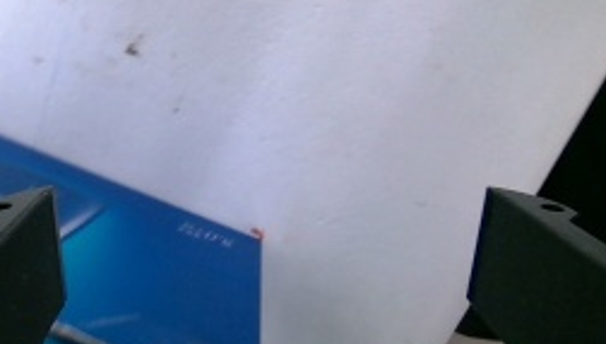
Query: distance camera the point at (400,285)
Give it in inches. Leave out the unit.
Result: 13.6
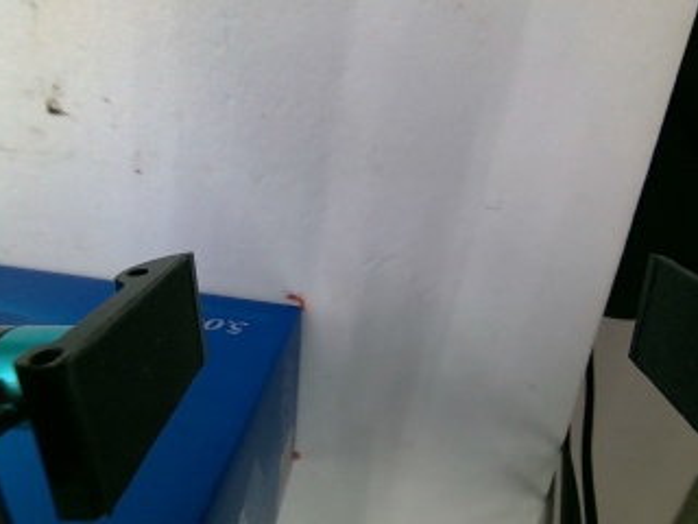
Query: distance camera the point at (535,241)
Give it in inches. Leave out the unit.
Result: 8.2
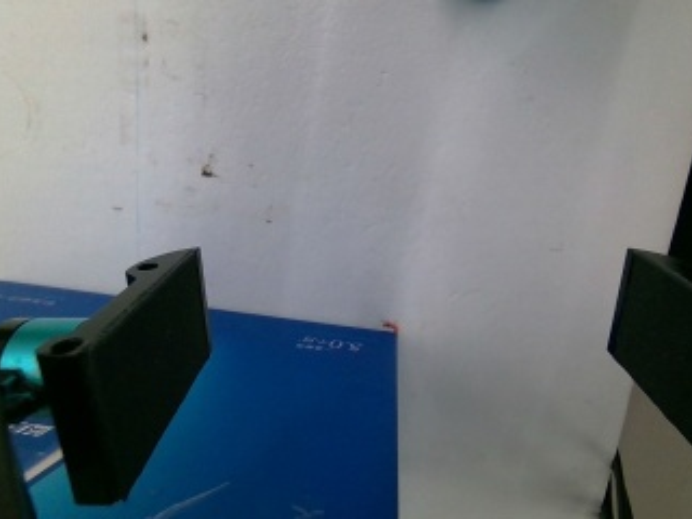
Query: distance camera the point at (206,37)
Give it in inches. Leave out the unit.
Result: 9.7
